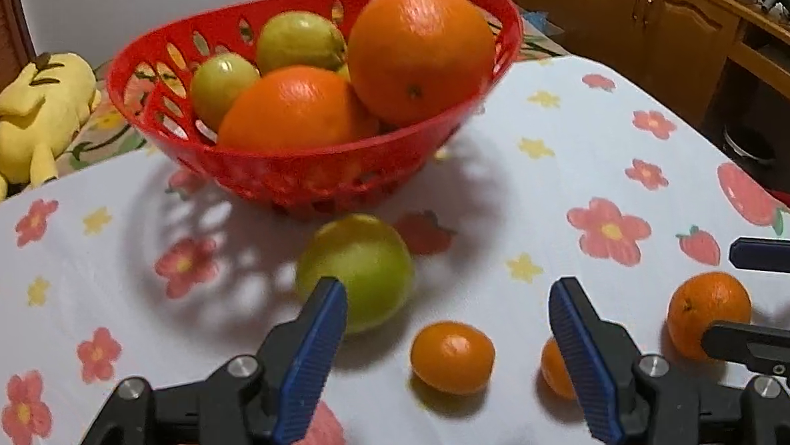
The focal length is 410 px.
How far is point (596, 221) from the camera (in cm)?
25.1
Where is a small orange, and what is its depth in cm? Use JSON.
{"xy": [453, 357], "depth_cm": 15.3}
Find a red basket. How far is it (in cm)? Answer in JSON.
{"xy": [295, 170], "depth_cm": 15.3}
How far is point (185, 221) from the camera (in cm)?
22.7
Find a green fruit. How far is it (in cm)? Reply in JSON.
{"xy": [355, 270], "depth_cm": 16.0}
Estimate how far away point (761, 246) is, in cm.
17.8
